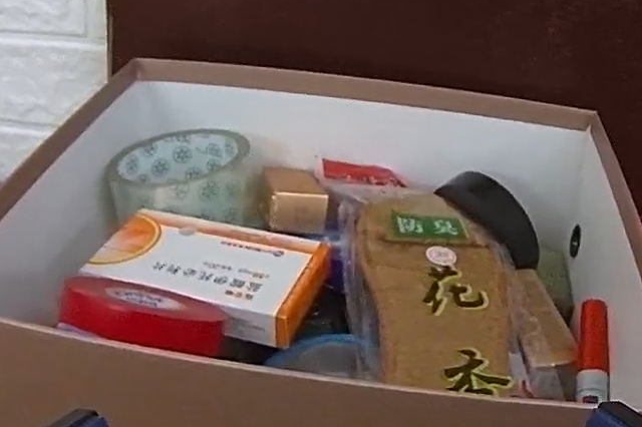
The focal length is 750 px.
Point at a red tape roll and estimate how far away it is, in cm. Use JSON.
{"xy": [141, 310], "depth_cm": 29.9}
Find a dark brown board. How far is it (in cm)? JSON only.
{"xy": [622, 5], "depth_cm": 43.5}
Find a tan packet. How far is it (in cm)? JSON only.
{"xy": [442, 307], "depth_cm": 36.1}
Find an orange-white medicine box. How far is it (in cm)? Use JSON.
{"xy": [212, 272], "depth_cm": 36.9}
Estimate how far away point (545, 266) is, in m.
0.474
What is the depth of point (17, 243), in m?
0.345
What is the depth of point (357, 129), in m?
0.478
